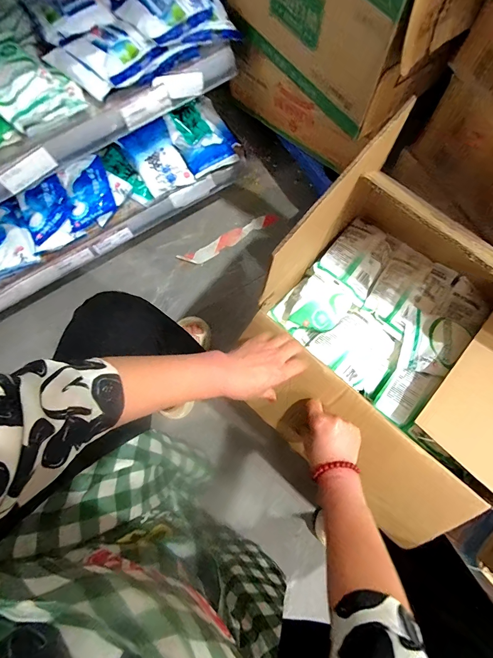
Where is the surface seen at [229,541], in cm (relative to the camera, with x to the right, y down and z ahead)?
(-3.0, 37.3, 57.6)

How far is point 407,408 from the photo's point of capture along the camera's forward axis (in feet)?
1.74

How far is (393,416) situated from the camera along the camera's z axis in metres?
0.53

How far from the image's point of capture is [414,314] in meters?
0.57

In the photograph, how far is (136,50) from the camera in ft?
1.74

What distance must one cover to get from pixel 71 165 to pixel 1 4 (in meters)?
0.26

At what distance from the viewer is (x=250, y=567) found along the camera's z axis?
507 mm

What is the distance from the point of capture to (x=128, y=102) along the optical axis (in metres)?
0.57

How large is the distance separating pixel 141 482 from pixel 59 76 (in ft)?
2.12

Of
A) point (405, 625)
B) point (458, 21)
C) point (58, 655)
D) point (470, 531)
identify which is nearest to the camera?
point (58, 655)

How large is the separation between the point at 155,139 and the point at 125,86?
154 mm

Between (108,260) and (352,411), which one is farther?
(108,260)

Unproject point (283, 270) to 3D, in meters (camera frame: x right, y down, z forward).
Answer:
(0.055, -0.087, 0.491)

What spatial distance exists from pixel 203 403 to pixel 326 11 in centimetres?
72.6

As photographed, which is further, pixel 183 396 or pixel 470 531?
pixel 470 531

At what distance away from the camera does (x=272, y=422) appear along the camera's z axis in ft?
1.82

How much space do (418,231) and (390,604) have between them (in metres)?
0.40

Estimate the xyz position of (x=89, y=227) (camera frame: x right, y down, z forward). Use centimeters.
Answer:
(-34.5, -22.2, 72.1)

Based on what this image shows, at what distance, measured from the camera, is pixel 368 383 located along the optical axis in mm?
565

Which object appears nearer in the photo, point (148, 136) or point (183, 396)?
point (183, 396)

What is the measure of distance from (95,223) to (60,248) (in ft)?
0.32

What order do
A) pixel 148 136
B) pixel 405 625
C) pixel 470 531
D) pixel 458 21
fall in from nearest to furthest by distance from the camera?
pixel 405 625, pixel 458 21, pixel 470 531, pixel 148 136

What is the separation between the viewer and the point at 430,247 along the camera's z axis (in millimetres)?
428
